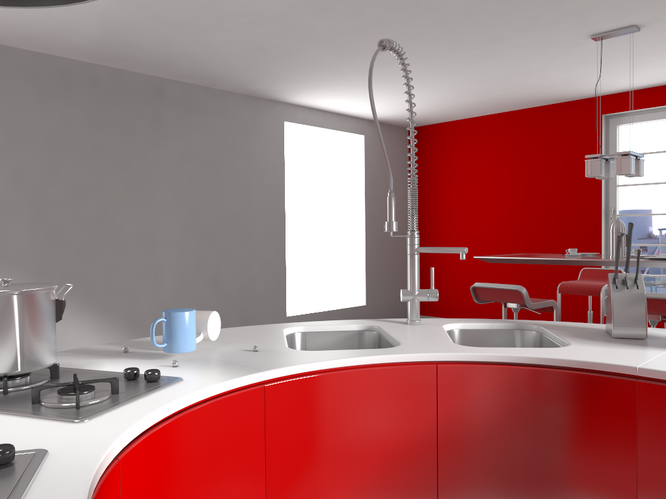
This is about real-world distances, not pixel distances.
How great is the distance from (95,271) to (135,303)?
0.45 metres

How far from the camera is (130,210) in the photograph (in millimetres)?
4947

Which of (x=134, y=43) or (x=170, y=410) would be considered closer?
(x=170, y=410)

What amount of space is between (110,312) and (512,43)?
12.6ft

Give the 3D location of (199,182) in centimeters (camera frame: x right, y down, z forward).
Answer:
(-126, -63, 543)

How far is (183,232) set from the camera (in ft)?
17.4

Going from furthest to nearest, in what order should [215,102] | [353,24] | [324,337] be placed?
[215,102] > [353,24] > [324,337]

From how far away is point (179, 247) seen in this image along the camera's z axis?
5294mm

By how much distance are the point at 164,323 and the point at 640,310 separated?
130cm

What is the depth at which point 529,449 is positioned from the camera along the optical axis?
56.1 inches

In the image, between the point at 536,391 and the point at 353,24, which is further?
the point at 353,24

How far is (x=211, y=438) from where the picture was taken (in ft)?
3.80

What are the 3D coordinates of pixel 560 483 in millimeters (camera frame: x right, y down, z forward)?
(550, 568, 1397)

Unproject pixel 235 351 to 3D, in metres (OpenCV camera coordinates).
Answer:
(-0.25, 0.27, 1.50)

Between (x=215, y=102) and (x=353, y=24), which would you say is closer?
(x=353, y=24)

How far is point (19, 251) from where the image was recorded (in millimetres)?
4320

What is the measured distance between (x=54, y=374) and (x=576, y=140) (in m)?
6.10

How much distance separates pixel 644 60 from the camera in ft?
15.7

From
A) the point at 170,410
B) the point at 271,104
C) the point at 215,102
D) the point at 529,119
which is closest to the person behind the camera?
the point at 170,410

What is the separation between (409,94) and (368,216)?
208 inches

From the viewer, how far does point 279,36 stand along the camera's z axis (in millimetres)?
4118

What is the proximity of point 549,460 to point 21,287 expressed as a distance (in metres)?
1.26

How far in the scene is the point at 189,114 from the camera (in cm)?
535
